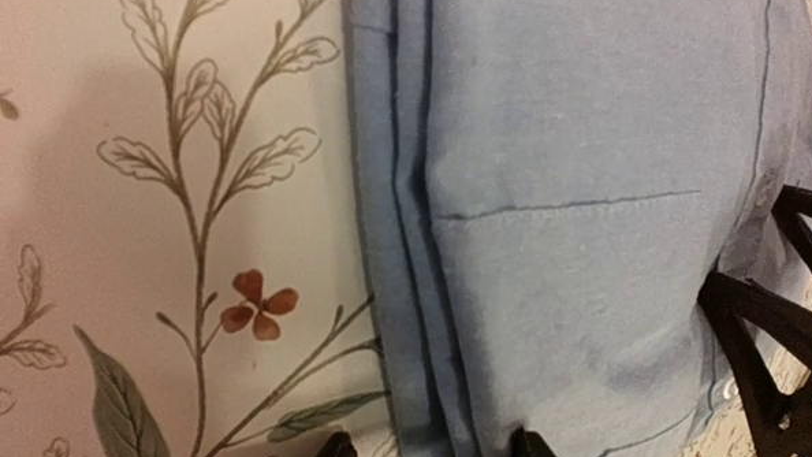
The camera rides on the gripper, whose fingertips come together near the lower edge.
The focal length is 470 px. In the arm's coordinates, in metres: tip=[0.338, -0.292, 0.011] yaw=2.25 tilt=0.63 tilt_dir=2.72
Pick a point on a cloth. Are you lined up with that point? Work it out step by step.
Cloth: pixel (584, 70)
Going straight down, the gripper lands at: (417, 434)
Offset right in the image ≈ 0.038 m
Offset up in the image ≈ 0.082 m
Image right, in the arm's axes = (cos(yaw), sin(yaw)) = (cos(2.25), sin(2.25)) = (-0.628, 0.778)
Image up, in the arm's axes = (-sin(yaw), cos(yaw)) = (-0.778, -0.628)
Move = offset right × image right + offset up × image up = 0.038 × (-0.628, 0.778) + 0.082 × (-0.778, -0.628) = (-0.088, -0.022) m
New position = tip + move = (0.338, -0.292) + (-0.088, -0.022) = (0.250, -0.314) m
Distance to move = √((-0.088)² + (-0.022)²) = 0.091 m
Lined up (within 0.02 m)? 0.091 ≥ 0.02, so no
